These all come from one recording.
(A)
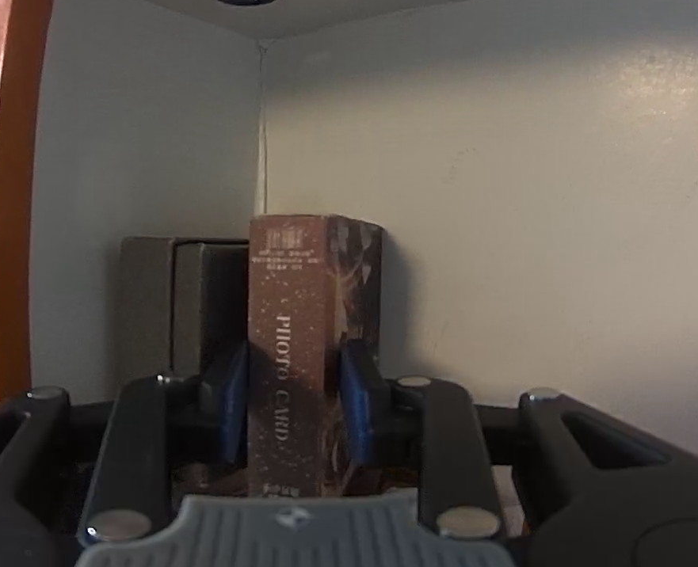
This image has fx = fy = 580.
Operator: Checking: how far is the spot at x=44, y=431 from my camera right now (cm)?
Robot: 7.4 cm
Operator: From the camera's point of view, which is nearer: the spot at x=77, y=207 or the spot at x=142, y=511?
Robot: the spot at x=142, y=511
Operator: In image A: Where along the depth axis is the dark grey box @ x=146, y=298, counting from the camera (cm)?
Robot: 16.6 cm
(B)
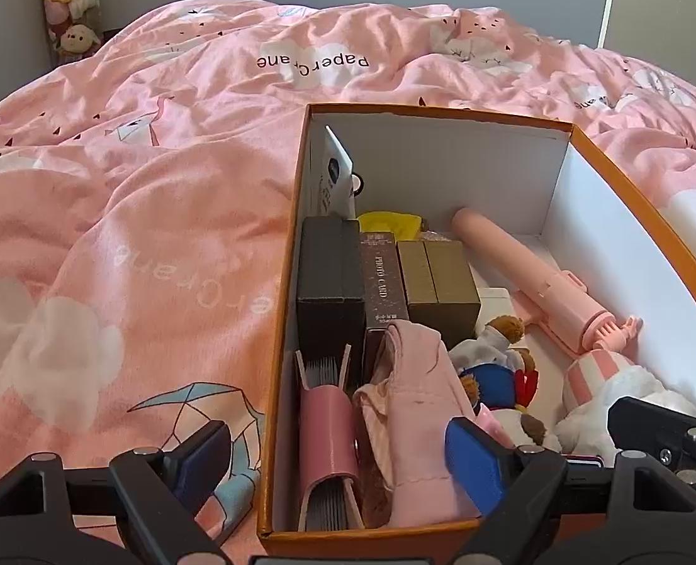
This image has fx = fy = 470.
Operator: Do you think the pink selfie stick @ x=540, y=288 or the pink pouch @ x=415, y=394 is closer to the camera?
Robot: the pink pouch
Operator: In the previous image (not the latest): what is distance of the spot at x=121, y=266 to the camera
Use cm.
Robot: 17.0 cm
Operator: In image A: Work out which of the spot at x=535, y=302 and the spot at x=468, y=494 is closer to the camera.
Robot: the spot at x=468, y=494
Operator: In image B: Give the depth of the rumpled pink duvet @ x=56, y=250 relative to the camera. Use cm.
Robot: 34.7 cm
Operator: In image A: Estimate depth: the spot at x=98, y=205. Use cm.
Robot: 16.8 cm
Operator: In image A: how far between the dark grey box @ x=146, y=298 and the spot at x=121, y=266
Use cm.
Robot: 1.5 cm
